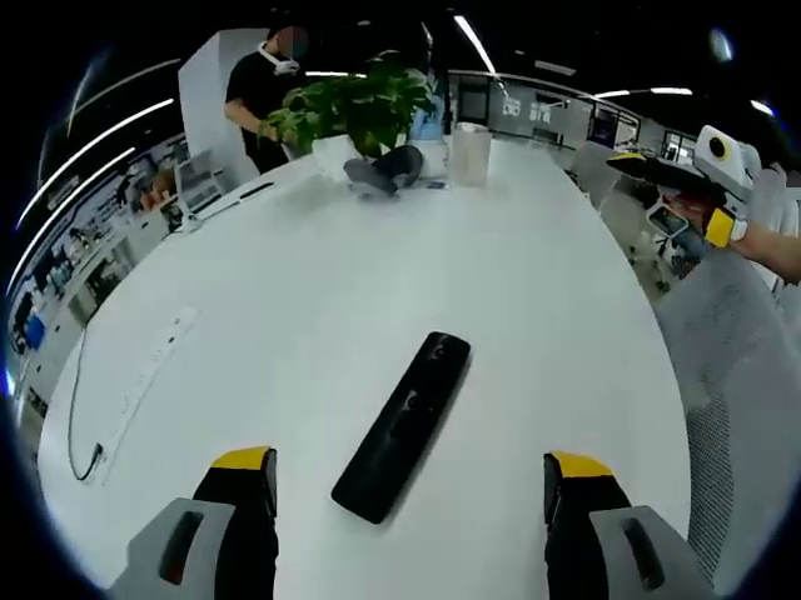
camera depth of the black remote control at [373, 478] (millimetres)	139
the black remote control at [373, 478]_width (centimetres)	3.6
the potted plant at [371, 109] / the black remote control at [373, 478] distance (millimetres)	563
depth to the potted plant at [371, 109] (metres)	0.378
